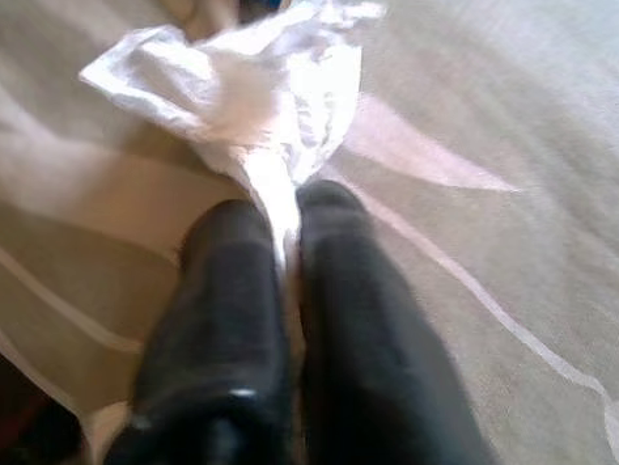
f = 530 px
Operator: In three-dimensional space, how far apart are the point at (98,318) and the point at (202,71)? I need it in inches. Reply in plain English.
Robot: Around 2.1 inches, point to point.
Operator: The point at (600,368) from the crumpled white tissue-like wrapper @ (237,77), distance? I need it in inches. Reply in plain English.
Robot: My estimate is 3.5 inches.
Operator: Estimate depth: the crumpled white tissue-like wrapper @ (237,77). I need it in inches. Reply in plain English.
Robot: Roughly 3.8 inches.
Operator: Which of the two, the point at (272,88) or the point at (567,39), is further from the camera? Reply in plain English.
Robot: Looks like the point at (567,39).
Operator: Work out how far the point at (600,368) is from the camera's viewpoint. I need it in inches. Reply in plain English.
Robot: 4.1 inches or so.
